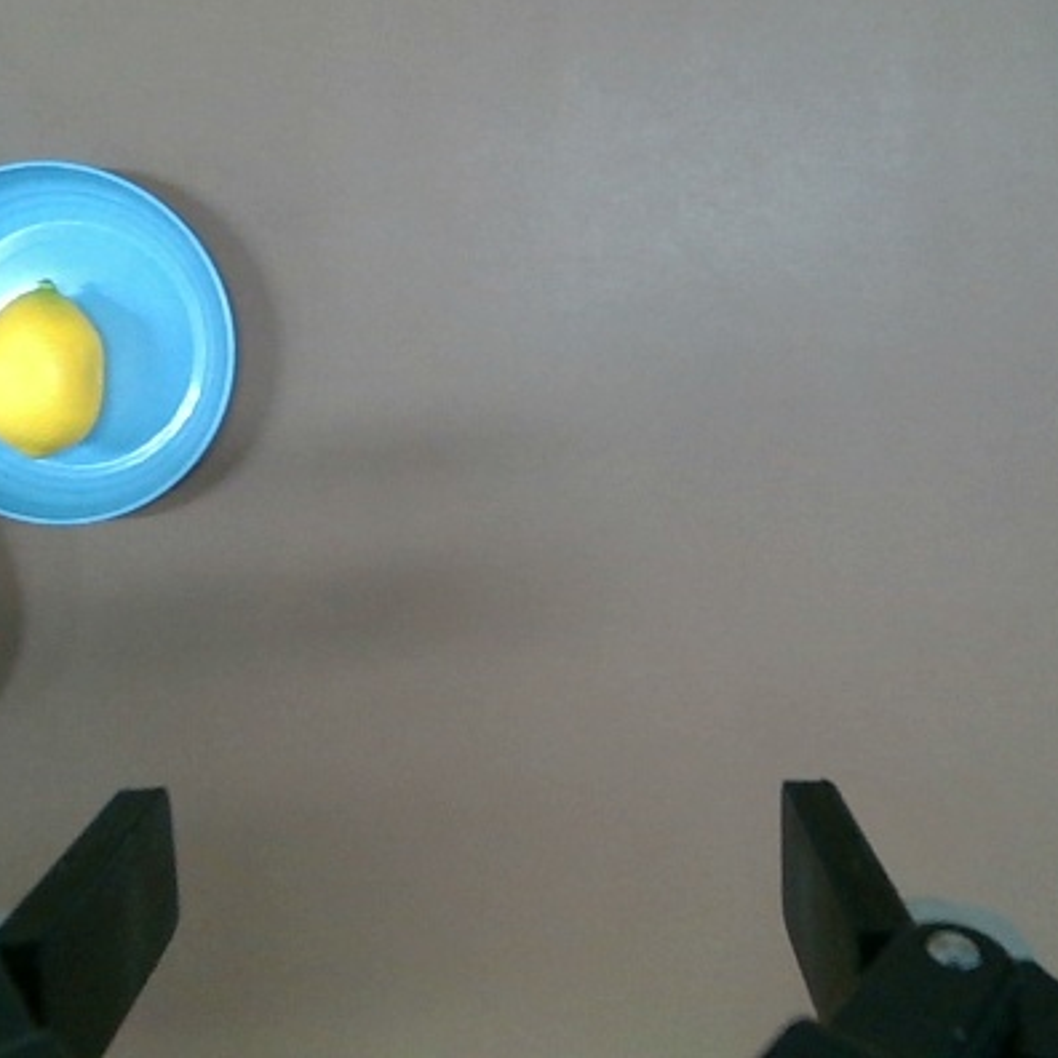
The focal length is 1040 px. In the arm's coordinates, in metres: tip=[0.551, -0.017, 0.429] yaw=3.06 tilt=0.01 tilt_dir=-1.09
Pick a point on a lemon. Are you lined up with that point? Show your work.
Lemon: pixel (41, 351)
Going straight down, the gripper lands at: (526, 444)
Error right in the image ≈ -0.245 m
Error up in the image ≈ 0.058 m
Image right, in the arm's axes = (cos(yaw), sin(yaw)) = (cos(3.06), sin(3.06)) = (-0.997, 0.082)
Image up, in the arm's axes = (-sin(yaw), cos(yaw)) = (-0.082, -0.997)
Move = error right · image right + error up · image up = -0.245 · (-0.997, 0.082) + 0.058 · (-0.082, -0.997) = (0.240, -0.078) m
New position = tip + move = (0.551, -0.017) + (0.240, -0.078) = (0.791, -0.095) m
Distance to move = √(0.240² + (-0.078)²) = 0.252 m
Lined up (within 0.02 m)? 0.252 ≥ 0.02, so no
